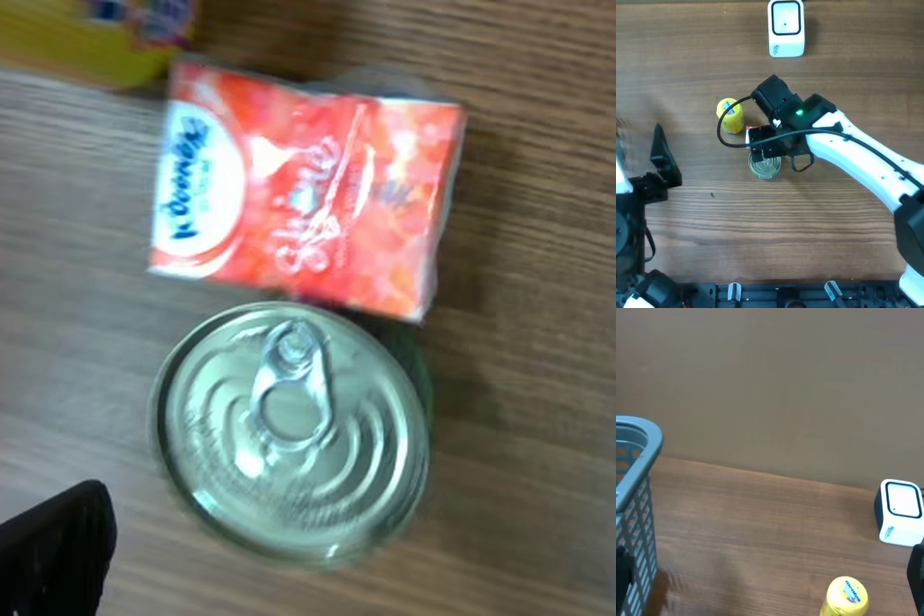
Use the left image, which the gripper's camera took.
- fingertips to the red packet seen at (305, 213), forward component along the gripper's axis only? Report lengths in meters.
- 0.056 m from the fingertips.
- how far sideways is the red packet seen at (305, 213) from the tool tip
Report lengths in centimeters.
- For the red packet seen at (305, 213): 1.8 cm to the left.
